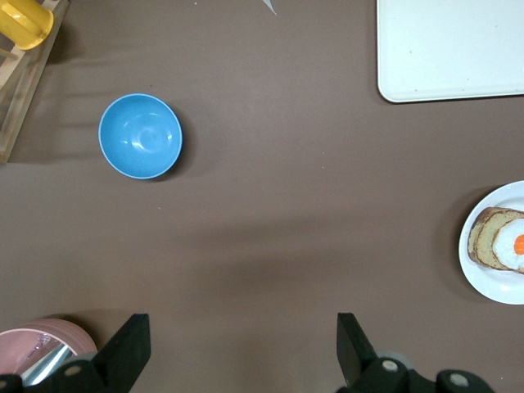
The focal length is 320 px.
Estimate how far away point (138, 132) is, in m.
0.544
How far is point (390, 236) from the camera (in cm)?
57.7
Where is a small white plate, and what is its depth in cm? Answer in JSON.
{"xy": [499, 286], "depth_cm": 56.5}
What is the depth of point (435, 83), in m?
0.532
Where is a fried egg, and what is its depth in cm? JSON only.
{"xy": [508, 243], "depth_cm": 53.9}
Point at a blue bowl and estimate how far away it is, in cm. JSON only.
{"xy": [139, 128], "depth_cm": 54.2}
